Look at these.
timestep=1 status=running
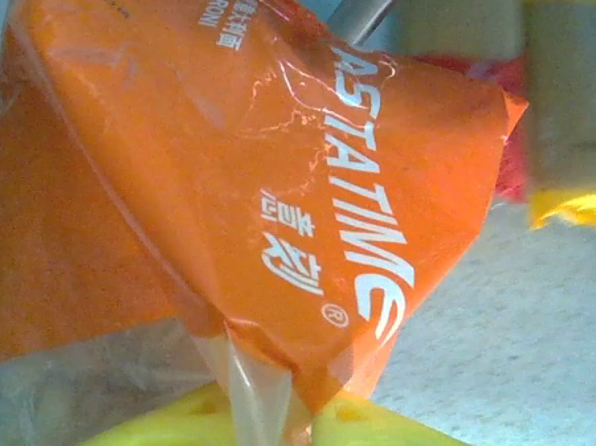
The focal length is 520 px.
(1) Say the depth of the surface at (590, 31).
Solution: ~0.341 m
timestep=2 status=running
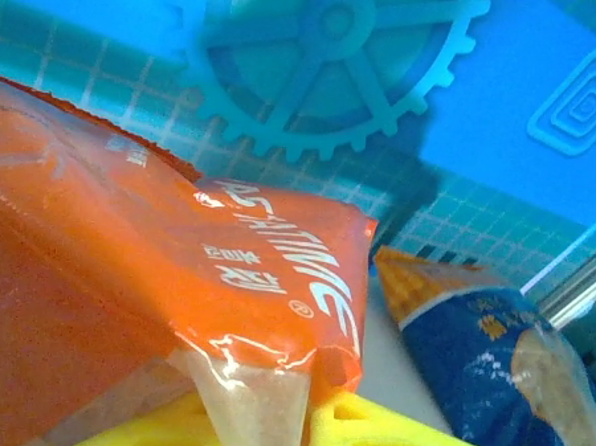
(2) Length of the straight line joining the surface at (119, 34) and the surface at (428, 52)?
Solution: ~0.278 m
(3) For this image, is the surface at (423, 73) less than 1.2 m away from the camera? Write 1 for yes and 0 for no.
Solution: 1
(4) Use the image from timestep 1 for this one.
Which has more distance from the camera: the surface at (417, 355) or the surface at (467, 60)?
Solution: the surface at (417, 355)
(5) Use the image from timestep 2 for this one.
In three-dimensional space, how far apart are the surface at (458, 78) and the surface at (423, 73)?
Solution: ~0.042 m
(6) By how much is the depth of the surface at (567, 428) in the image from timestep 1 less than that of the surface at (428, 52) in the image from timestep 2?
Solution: 0.100 m
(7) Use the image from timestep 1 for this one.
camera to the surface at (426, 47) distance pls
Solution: ~0.305 m
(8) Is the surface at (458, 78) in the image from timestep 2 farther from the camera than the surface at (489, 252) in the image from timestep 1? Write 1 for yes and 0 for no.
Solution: 1
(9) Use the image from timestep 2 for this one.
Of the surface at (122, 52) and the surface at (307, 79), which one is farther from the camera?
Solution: the surface at (307, 79)
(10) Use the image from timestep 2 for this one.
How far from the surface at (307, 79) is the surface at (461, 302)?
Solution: ~0.236 m
